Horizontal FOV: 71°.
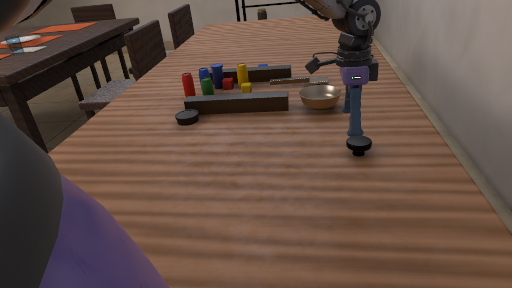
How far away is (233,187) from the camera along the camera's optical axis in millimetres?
798

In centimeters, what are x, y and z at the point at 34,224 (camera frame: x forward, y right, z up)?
(9.3, -5.8, -2.1)

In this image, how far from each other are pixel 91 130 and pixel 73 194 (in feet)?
3.66

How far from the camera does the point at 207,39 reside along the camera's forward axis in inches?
88.40

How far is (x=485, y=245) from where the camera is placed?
1.915 ft

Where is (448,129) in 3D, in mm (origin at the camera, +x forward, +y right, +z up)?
(2381, 1281, 96)

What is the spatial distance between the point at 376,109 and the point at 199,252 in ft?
2.35

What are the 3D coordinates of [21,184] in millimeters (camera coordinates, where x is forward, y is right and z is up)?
(98, -64, -11)

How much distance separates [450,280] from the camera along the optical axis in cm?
53.2

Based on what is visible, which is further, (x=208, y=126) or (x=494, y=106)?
(x=494, y=106)

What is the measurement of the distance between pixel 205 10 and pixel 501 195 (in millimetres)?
4359

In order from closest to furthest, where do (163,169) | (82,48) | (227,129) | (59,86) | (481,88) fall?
(163,169)
(227,129)
(481,88)
(82,48)
(59,86)

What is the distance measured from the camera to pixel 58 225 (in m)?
0.10

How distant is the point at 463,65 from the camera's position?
6.966 feet

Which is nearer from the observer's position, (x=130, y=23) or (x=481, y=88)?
(x=481, y=88)

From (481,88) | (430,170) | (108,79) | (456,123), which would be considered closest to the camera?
(430,170)

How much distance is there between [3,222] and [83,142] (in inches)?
43.40

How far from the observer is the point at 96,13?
3.58 m

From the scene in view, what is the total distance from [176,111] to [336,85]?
58.0cm

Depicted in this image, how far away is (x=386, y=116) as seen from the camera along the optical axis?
1.04 metres

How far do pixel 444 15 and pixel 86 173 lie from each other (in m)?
2.43

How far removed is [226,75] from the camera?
1.42 metres
